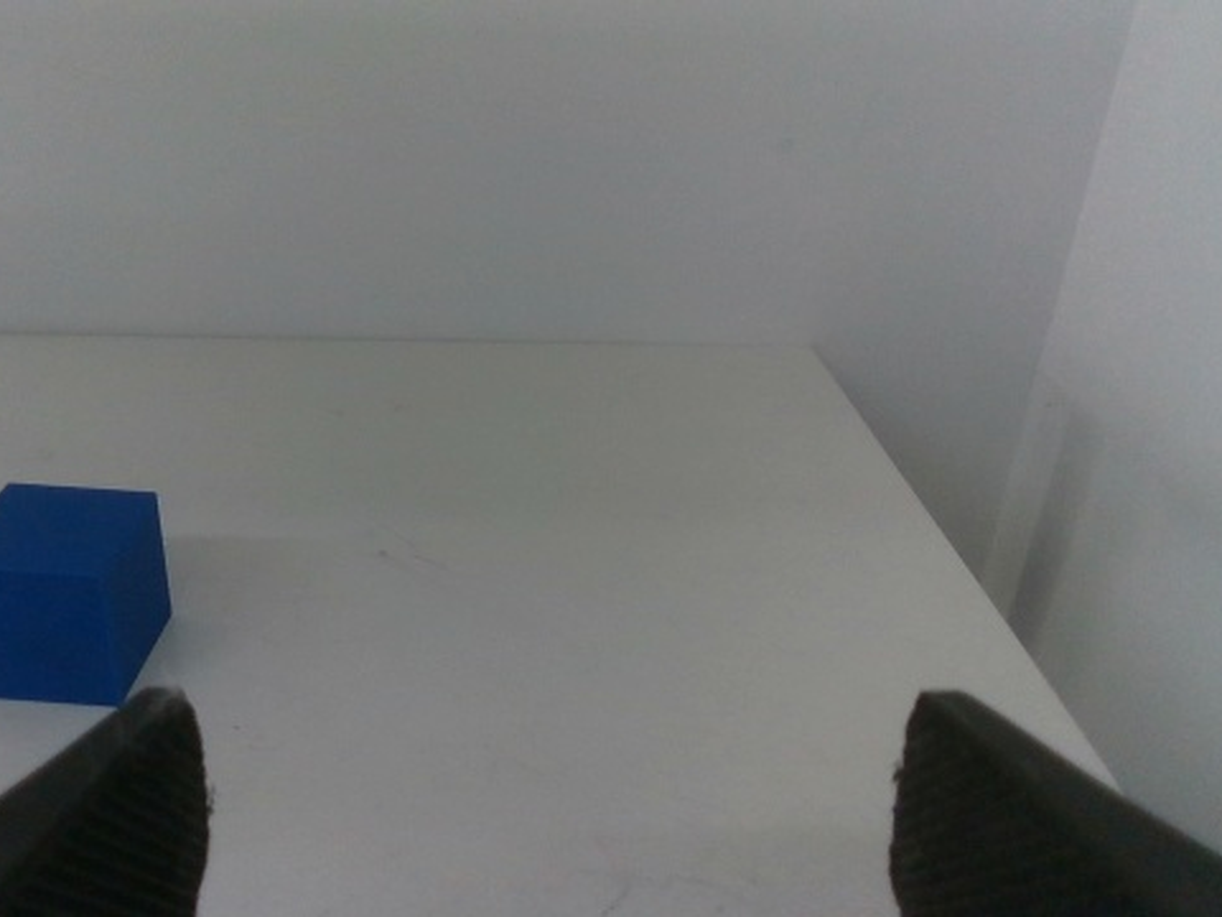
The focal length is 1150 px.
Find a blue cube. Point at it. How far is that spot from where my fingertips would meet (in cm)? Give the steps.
Where the fingertips would meet: pixel (550, 775), depth ≈ 11.9 cm
Blue cube: pixel (54, 589), depth ≈ 35.0 cm
Ahead = object depth - fingertip depth = 35.0 - 11.9 = 23.1 cm
Right of the fingertips ≈ -13.6 cm
Down from the fingertips ≈ 0.6 cm
Distance = √(ahead² + right² + down²) = √(23.1² + (-13.6)² + 0.6²) = 26.8 cm
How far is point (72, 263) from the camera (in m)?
0.62
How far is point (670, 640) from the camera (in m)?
0.41
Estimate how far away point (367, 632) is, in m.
0.41
